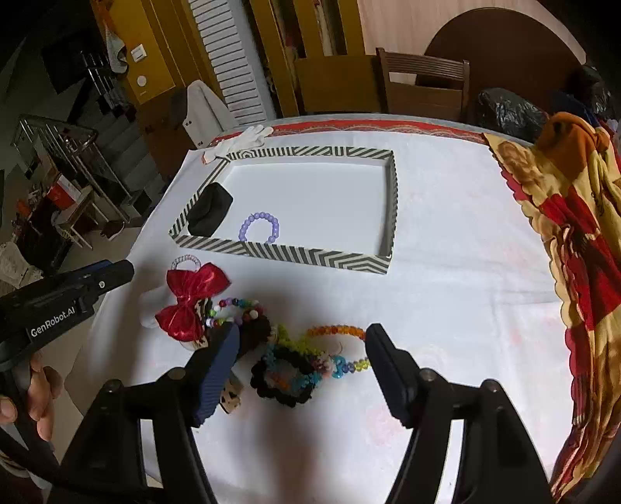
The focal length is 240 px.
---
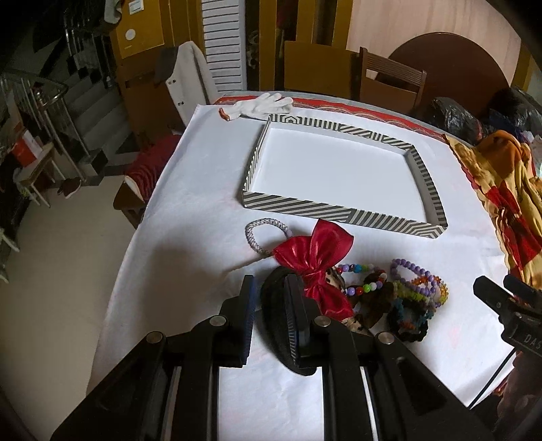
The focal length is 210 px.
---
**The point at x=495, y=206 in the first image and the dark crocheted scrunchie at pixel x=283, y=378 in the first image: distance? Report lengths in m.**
About 0.41 m

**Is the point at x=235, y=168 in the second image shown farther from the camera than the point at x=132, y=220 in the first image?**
Nope

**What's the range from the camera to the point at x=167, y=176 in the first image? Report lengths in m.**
About 1.08 m

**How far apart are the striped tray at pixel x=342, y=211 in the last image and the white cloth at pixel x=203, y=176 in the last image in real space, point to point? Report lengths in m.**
About 0.23 m

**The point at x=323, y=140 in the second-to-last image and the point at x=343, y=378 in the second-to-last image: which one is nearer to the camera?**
The point at x=343, y=378 in the second-to-last image

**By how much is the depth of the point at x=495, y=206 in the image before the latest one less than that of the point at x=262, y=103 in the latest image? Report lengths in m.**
0.18 m

